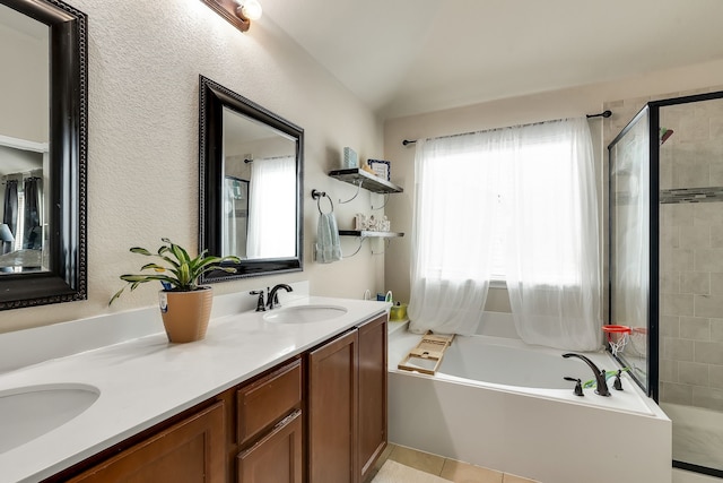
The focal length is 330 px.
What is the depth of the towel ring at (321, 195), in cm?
220.3
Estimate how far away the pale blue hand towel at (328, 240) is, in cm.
214.1
